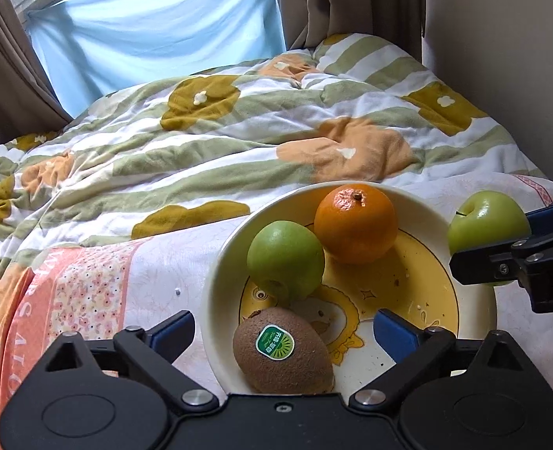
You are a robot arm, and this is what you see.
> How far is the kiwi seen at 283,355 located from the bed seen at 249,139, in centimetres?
61.0 cm.
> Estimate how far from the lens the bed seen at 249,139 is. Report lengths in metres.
0.686 m.
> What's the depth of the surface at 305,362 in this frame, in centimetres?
14.5 cm.
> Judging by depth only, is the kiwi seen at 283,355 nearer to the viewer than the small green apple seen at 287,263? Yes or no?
Yes.
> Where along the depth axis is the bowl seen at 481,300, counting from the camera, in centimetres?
15.8 cm.
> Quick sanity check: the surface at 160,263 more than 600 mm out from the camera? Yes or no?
No.
